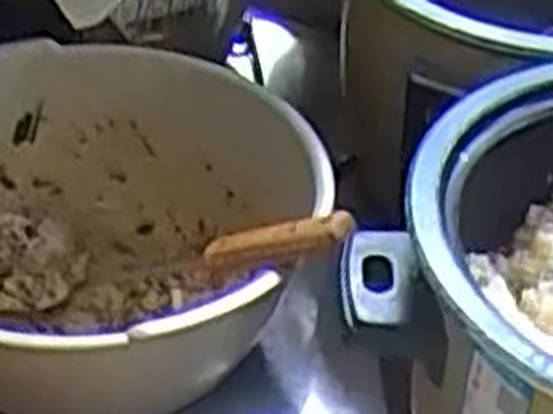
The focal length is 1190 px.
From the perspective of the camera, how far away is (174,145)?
3.130 feet

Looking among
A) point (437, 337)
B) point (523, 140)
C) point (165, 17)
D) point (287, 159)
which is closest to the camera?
point (437, 337)

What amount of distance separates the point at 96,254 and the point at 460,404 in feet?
1.36

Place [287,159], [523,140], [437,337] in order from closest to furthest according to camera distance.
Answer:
[437,337]
[523,140]
[287,159]

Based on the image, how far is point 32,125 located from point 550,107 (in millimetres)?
407

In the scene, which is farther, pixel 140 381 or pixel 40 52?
pixel 40 52

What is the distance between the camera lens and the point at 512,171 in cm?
75.3

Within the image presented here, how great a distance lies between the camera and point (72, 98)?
93.5 centimetres

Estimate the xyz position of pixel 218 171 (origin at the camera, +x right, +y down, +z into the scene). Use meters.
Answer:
(-0.045, -0.028, 0.947)

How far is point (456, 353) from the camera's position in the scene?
60.7cm

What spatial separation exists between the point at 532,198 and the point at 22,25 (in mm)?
418

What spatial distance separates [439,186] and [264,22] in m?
0.59

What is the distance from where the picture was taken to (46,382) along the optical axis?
79.7cm

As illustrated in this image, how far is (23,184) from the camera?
95.2 cm

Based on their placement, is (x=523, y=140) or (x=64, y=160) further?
(x=64, y=160)

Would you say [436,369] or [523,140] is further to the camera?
[523,140]

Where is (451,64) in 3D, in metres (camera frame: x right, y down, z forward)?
(0.117, -0.095, 0.794)

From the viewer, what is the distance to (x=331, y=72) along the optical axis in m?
1.21

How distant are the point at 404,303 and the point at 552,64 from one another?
0.20 metres

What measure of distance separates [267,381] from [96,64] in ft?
0.91

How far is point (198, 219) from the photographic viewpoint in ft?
3.20

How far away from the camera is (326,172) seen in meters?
0.87

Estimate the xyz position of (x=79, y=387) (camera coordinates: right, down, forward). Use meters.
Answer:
(-0.129, 0.119, 0.794)
